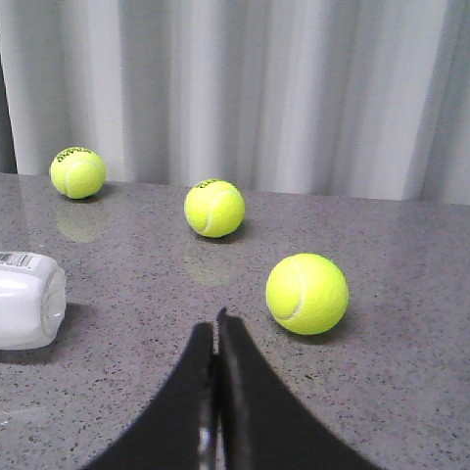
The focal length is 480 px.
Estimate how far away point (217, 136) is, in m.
0.676
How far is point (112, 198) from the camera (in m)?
0.653
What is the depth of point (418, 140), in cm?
64.7
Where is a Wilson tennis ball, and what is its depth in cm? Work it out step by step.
Position in the image: (77, 168)
Opposite edges: (50, 172), (105, 172)
Span in pixels = 105 - 50 = 55 px
Real span: about 6.8 cm
Depth = focal length * real span / span in pixels = 480 * 6.8 / 55 = 59.3 cm
